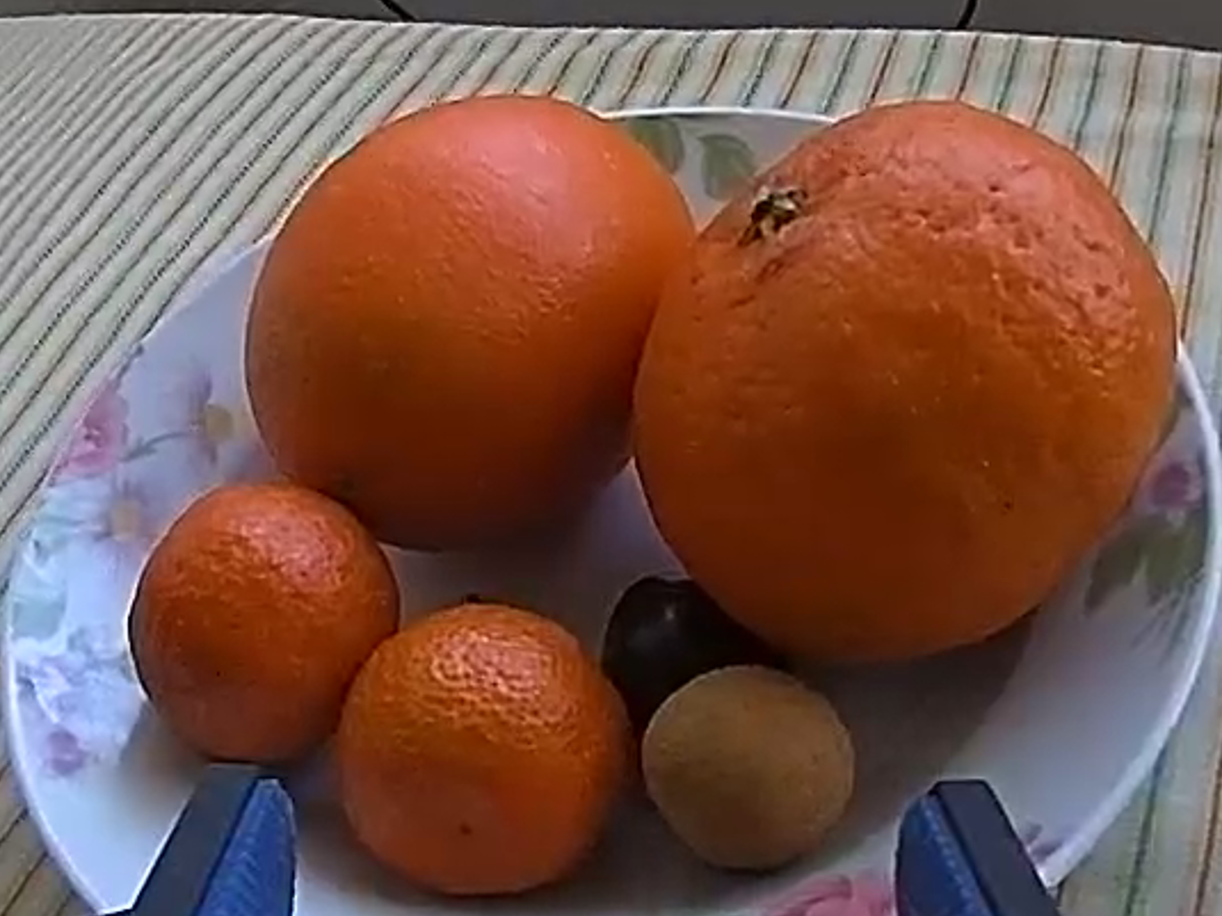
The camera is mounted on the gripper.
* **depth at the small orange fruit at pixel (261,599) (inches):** 7
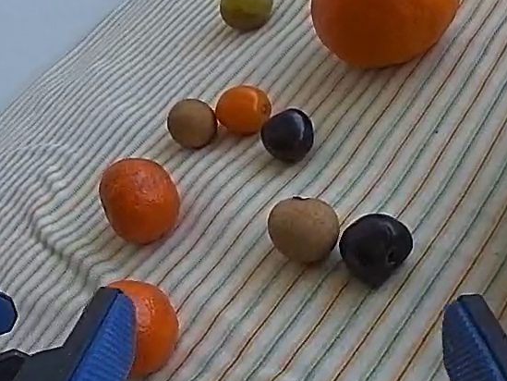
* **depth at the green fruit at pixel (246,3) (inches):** 13
